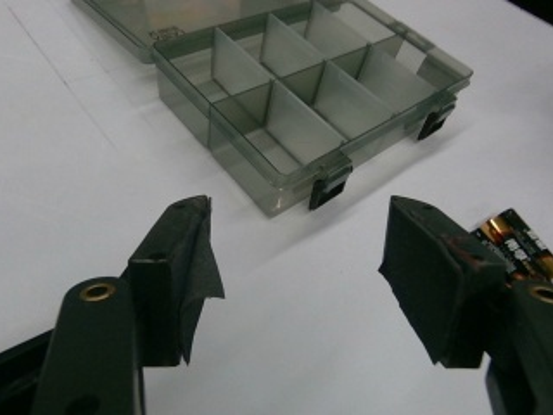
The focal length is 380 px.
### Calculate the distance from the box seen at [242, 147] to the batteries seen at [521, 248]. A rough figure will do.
7 inches

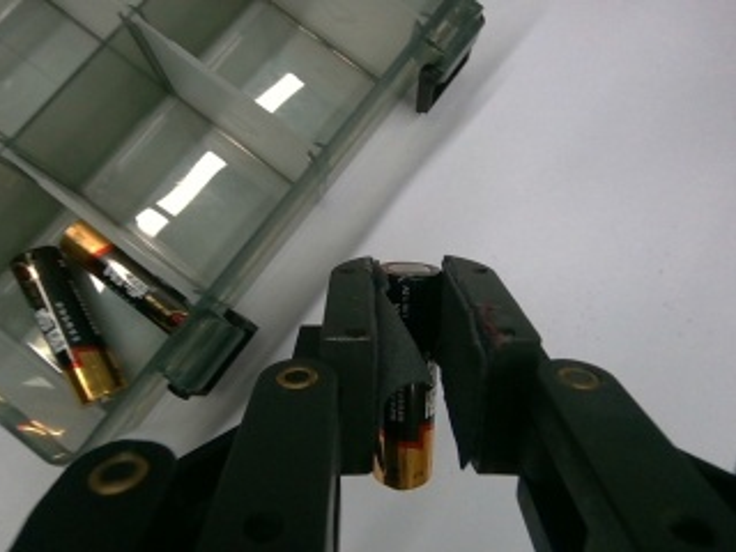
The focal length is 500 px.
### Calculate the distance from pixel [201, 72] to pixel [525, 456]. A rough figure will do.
5 inches

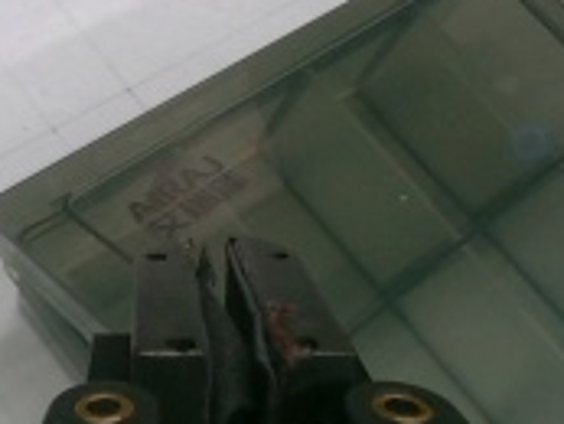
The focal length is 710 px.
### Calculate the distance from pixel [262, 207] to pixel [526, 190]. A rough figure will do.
3 inches

